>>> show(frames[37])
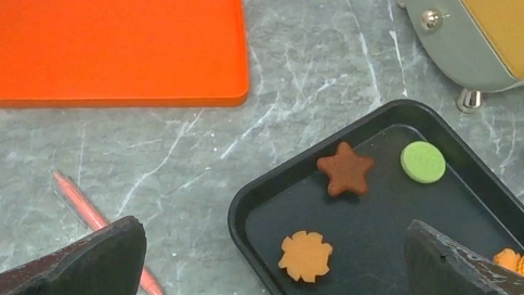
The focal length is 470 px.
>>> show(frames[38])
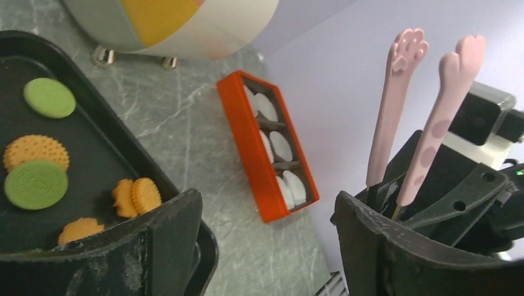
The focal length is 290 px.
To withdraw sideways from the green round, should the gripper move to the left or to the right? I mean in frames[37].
Left
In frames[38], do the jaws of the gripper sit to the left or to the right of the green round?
Right
